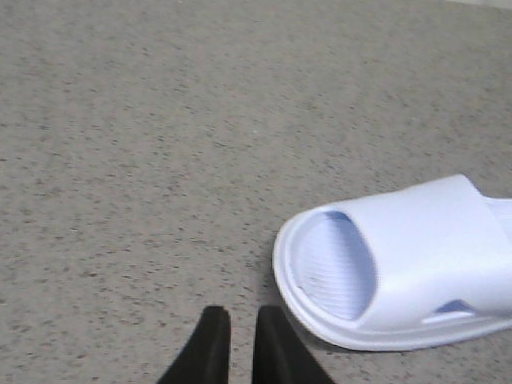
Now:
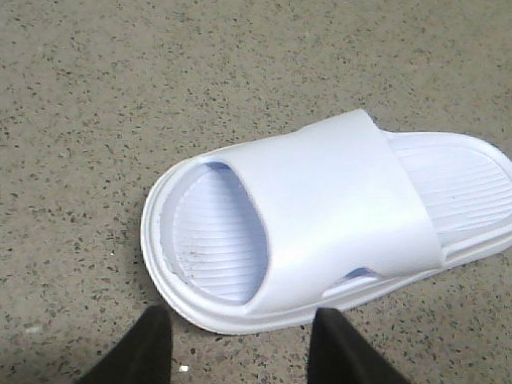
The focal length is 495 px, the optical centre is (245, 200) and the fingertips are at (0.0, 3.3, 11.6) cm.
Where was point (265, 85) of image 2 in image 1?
[376, 158]
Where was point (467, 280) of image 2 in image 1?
out of view
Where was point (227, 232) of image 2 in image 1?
[340, 267]
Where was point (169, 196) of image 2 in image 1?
[297, 233]
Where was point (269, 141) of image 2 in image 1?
[379, 197]
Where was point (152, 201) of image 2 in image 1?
[284, 235]
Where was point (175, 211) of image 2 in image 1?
[300, 246]
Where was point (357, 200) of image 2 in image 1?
[455, 243]
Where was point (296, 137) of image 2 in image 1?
[402, 194]
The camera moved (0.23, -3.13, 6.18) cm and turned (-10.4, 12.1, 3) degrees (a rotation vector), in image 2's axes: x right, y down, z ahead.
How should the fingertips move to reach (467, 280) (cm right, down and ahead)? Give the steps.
In image 1: out of view, so can't triangulate
Estimated depth ≈ 28.9 cm
Right of the camera ≈ 12.8 cm
Down from the camera ≈ 4.6 cm
Offset = (right, down, depth) - fingertips = (12.8, 4.6, 28.9) - (0.0, 3.3, 11.6) = (12.8, 1.3, 17.3) cm
Is that point where the fingertips would close? no
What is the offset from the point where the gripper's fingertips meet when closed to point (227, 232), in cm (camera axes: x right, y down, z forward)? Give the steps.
In image 1: (340, 267)
Lens distortion: small
Corrected for the turn = (340, 267) rotated by (10.4, -12.1, -3) degrees = (235, 174)
Parallax in y = 174 - 232 = -58 px
Pixels from centre = 174 - 200 = -26 px
Depth = (focal length * move down - pixels from centre * move ahead) / parallax = (495 * (-3.13) - (-26) * 6.18) / (-58) = (-1549.35 - (-160.68)) / (-58) = -1388.67 / (-58) = 23.9 cm
Right of the camera = (x - centre x) * depth / focal length = (227 - 245) * 23.9 / 495 = -0.9 cm
Down from the camera = (y - centre y) * depth / focal length = (232 - 200) * 23.9 / 495 = 1.5 cm
Offset = (right, down, depth) - fingertips = (-0.9, 1.5, 23.9) - (0.0, 3.3, 11.6) = (-0.9, -1.8, 12.3) cm
Is that point where the fingertips would close? no
